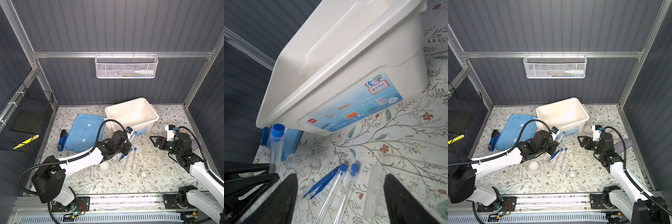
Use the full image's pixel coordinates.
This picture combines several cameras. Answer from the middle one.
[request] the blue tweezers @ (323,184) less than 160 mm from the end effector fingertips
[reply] no
